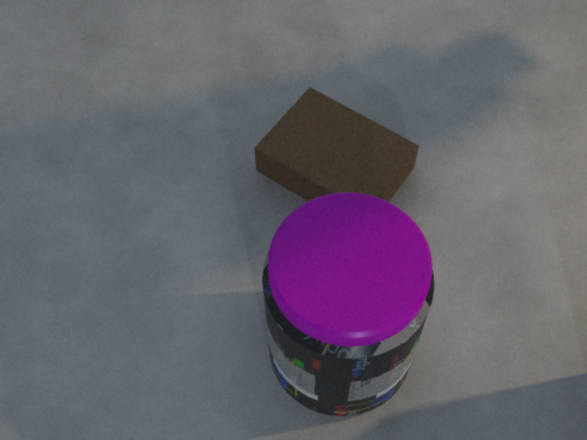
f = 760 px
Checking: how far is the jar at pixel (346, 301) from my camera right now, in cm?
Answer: 36.8 centimetres
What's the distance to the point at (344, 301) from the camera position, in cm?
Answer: 36.8 centimetres
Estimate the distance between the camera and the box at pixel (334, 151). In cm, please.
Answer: 52.7 centimetres
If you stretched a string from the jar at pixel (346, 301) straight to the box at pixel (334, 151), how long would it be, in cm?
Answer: 18.1 centimetres
